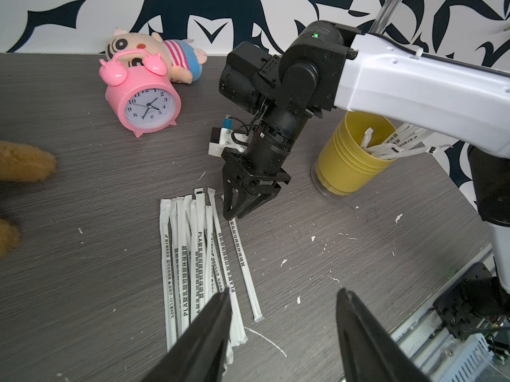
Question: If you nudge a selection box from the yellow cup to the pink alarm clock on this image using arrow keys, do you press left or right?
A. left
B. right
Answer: A. left

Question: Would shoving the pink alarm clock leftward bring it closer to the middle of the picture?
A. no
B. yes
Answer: A. no

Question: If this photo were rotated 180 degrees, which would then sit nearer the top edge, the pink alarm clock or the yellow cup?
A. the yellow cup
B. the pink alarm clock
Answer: A. the yellow cup

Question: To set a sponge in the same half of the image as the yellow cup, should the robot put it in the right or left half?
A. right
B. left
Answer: A. right

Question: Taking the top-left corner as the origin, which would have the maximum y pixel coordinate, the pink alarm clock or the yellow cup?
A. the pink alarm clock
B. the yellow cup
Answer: B. the yellow cup

